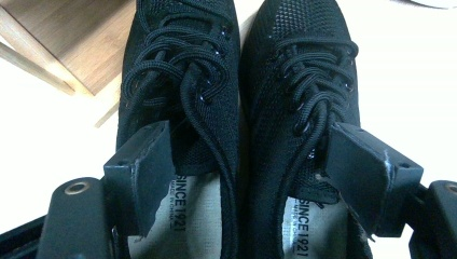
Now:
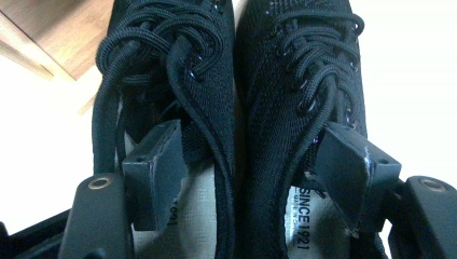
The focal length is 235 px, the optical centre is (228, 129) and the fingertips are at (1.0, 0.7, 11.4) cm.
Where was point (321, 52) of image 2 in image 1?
[317, 77]
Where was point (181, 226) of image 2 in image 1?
[189, 231]
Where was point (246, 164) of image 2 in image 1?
[250, 177]
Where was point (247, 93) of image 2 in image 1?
[251, 110]
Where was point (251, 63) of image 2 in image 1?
[255, 83]
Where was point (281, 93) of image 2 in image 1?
[281, 113]
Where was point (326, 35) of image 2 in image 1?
[323, 59]
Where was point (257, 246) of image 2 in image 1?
[257, 251]
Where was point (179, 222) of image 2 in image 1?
[187, 228]
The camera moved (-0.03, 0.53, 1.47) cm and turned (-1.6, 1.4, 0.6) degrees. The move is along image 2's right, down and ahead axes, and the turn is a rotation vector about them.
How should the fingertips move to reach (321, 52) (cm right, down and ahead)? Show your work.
Same point in image 1: (317, 77)
Lens distortion: small
Corrected for the turn = (317, 77) rotated by (1.6, -1.4, -0.6) degrees = (310, 70)
Disparity in y = 70 - 52 = 18 px
Pixels from centre = 70 - 129 = -59 px
Depth = (focal length * move down - pixels from centre * move ahead) / disparity = (235 * 0.53 - (-59) * 1.47) / 18 = (124.55 - (-86.73)) / 18 = 211.28 / 18 = 11.7 cm
Right of the camera = (x - centre x) * depth / focal length = (321 - 228) * 11.7 / 235 = 4.6 cm
Down from the camera = (y - centre y) * depth / focal length = (52 - 129) * 11.7 / 235 = -3.8 cm
Offset = (right, down, depth) - fingertips = (4.6, -3.8, 11.7) - (1.0, 0.7, 11.4) = (3.6, -4.5, 0.3) cm
Between the fingers? no
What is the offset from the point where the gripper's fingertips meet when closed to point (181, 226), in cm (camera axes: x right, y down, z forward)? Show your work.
Same point in image 1: (189, 231)
Lens distortion: small
Corrected for the turn = (189, 231) rotated by (1.6, -1.4, -0.6) degrees = (185, 224)
Disparity in x = 185 - 181 = 4 px, too small to triangulate
Depth ≈ 15.1 cm
Right of the camera = (x - centre x) * depth / focal length = (181 - 228) * 15.1 / 235 = -3.0 cm
Down from the camera = (y - centre y) * depth / focal length = (226 - 129) * 15.1 / 235 = 6.2 cm
Offset = (right, down, depth) - fingertips = (-3.0, 6.2, 15.1) - (1.0, 0.7, 11.4) = (-4.0, 5.5, 3.7) cm
Between the fingers? no
